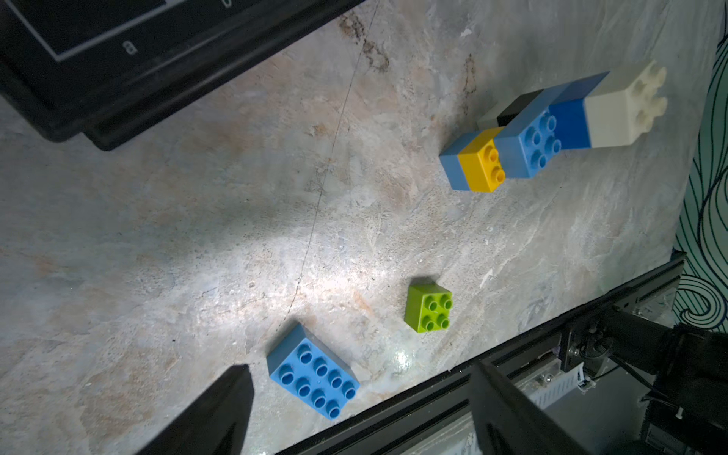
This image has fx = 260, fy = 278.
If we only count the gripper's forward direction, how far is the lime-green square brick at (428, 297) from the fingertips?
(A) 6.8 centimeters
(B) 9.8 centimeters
(B)
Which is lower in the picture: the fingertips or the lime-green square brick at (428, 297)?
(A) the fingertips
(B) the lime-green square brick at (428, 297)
(A)
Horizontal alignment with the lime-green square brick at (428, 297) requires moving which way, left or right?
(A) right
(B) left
(A)
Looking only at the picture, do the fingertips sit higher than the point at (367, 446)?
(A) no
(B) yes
(B)
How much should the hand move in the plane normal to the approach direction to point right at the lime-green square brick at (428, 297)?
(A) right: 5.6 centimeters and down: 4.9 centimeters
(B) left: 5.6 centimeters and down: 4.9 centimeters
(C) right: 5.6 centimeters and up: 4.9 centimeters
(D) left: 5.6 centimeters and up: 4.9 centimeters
(A)
